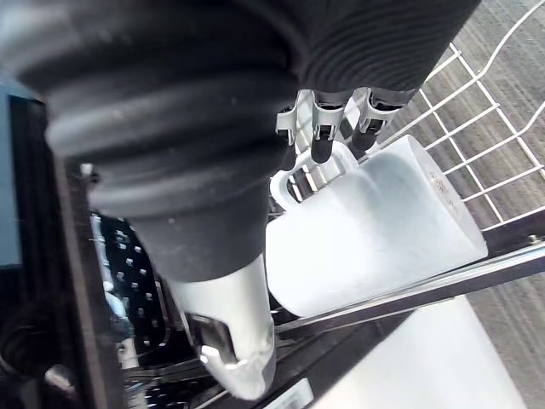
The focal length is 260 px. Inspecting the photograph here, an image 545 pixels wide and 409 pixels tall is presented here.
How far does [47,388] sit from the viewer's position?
4.09 inches

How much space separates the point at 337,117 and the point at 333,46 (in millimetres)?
94

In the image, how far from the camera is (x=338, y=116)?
15.5 cm

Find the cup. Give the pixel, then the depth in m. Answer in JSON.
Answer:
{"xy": [383, 231], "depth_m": 0.137}

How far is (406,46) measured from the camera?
2.75 inches

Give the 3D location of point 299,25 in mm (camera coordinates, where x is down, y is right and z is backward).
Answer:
(-38, 7, -51)

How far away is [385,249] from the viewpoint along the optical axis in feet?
0.454

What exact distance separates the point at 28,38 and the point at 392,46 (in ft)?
0.264

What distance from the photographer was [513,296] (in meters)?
0.504

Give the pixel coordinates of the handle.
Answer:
(278, 189)

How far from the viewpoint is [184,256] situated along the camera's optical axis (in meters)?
0.067

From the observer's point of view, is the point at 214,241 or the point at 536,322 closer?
the point at 214,241

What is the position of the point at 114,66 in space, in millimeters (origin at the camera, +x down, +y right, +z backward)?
(-25, -25, -42)

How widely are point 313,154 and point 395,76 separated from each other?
10.5 centimetres

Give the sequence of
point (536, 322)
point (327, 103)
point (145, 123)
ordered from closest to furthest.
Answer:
point (145, 123) → point (327, 103) → point (536, 322)

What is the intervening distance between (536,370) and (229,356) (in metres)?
0.714

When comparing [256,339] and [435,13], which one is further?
[256,339]

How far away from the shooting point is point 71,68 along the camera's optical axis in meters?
0.042

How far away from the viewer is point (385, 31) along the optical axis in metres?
0.064
